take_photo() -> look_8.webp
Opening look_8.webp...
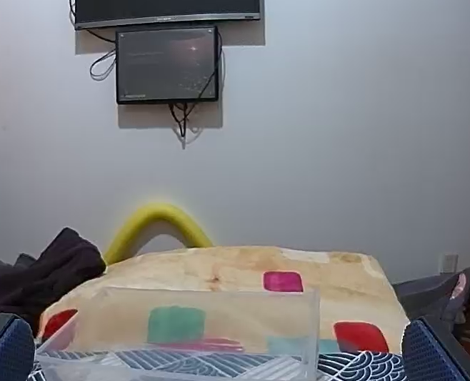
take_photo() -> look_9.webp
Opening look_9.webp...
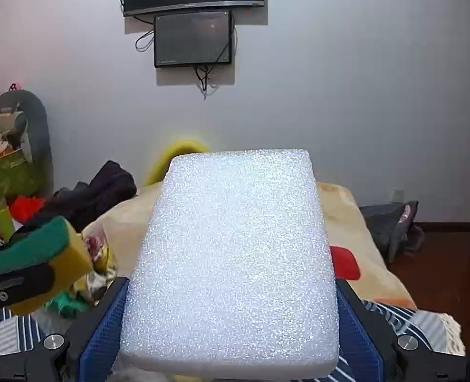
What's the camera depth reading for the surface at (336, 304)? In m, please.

0.09 m

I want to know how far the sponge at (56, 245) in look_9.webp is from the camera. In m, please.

0.15 m

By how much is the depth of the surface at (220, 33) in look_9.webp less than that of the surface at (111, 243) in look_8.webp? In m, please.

0.51 m

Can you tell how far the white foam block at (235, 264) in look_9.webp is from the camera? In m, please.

0.11 m

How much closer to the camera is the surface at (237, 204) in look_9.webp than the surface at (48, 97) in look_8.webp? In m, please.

1.57 m

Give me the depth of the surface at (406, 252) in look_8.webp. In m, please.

1.83 m

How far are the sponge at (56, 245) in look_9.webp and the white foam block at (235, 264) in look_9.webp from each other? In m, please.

0.11 m

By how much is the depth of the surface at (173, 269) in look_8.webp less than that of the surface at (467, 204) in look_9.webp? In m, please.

0.71 m

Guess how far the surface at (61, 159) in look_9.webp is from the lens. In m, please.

1.64 m

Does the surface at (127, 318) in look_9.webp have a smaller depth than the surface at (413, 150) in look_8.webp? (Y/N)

Y

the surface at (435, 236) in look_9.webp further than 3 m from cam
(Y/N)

N

